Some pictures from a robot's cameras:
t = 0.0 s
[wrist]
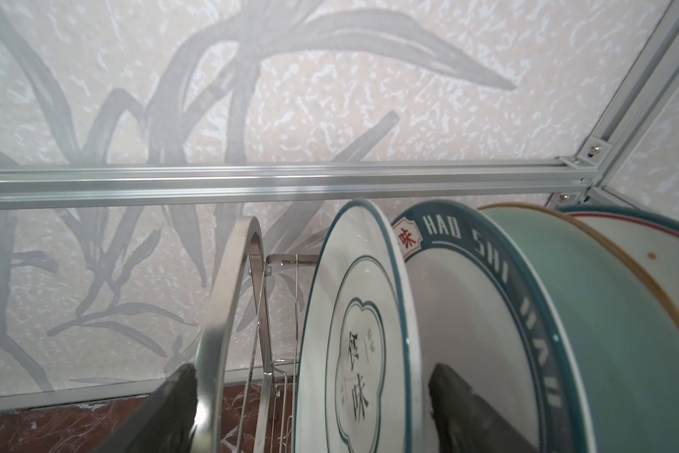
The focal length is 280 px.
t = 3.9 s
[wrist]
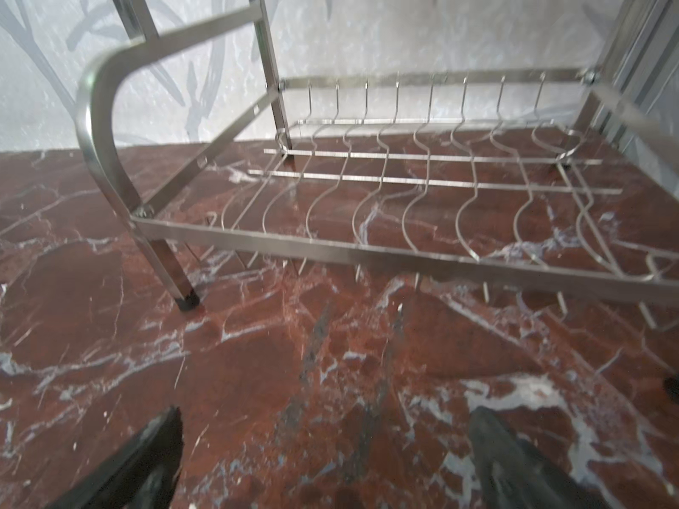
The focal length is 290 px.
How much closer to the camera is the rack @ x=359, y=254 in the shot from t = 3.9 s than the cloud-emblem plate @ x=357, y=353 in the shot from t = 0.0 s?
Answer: 41 millimetres.
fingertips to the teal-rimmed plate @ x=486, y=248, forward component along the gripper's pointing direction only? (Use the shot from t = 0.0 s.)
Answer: Approximately 50 millimetres.
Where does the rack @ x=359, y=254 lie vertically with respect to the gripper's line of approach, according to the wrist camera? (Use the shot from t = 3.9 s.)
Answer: 29 millimetres up.
